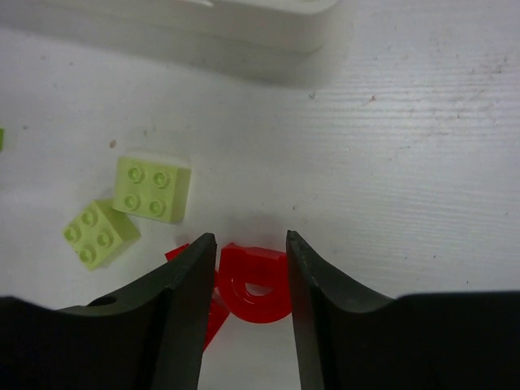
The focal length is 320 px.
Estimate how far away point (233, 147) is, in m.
0.191
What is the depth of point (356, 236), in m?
0.180
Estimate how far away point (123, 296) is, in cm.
7.8
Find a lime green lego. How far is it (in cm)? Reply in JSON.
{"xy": [150, 190], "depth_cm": 18.2}
